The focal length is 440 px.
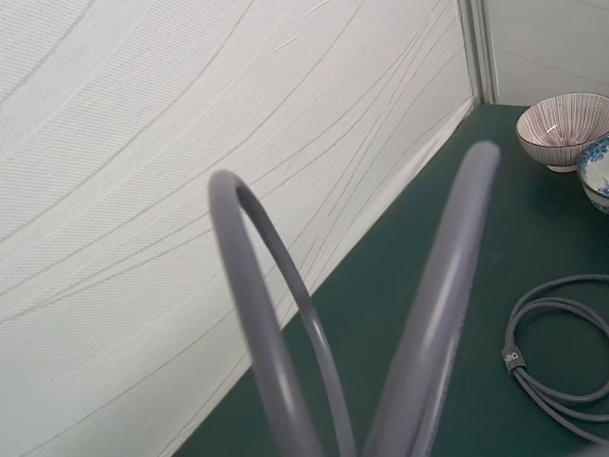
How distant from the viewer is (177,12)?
41.3 cm

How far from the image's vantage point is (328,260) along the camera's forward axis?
0.60m

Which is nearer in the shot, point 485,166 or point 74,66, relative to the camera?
point 485,166

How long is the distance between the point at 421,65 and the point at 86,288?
52.9 centimetres

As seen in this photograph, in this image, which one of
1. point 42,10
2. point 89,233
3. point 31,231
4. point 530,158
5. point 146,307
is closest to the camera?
point 42,10

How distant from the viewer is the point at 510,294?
44.9cm

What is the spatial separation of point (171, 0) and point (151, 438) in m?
0.41

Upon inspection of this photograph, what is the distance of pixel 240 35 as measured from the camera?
46.0 cm

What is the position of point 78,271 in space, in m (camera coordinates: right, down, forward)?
(-0.196, 0.037, 0.402)

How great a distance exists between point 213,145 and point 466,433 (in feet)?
1.16

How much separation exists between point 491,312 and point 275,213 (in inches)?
10.44

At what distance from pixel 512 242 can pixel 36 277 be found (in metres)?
0.48

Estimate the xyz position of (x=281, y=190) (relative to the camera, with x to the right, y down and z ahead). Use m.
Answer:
(-0.025, -0.042, 0.533)

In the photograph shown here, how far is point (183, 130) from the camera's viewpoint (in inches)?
17.31

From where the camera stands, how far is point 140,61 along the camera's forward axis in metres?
0.40

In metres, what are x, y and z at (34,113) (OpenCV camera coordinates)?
(-0.205, -0.081, 0.358)

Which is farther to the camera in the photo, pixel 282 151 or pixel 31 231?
pixel 282 151

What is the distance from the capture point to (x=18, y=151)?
0.36m

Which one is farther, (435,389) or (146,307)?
(146,307)

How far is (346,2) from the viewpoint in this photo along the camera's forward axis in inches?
21.39

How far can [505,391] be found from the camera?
0.38m

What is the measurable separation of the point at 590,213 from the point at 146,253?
1.582 feet

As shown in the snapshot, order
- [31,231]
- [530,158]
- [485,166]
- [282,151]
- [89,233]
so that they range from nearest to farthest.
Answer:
[485,166]
[31,231]
[89,233]
[282,151]
[530,158]
